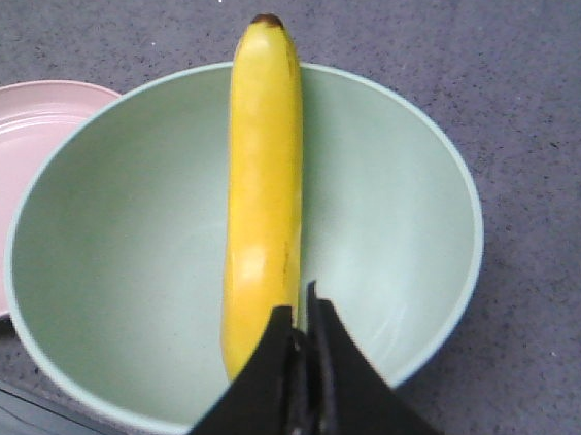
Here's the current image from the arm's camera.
Query: Is it more than 48cm from the camera to pixel 25,315?
Result: no
Query: Is it more than 56cm from the camera to pixel 559,67?
Result: no
Query: Is it more than 50cm from the camera to pixel 467,251?
Result: no
Query: Is it more than 15cm from the camera to pixel 399,135?
Result: yes
